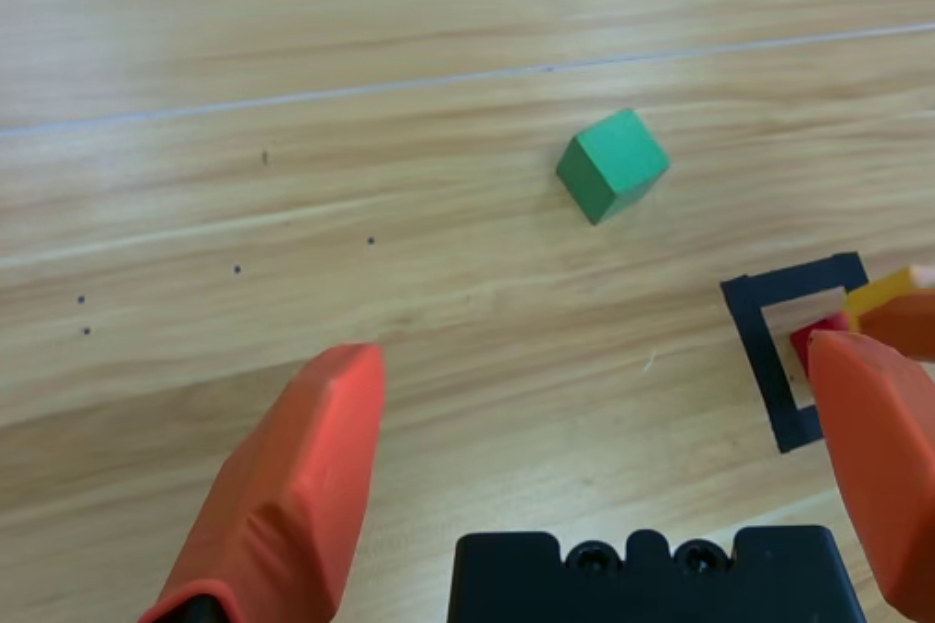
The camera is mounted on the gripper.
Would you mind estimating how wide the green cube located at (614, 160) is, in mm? My estimate is 53 mm.
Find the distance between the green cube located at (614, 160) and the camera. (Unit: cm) It's roughly 38.2 cm from the lens.
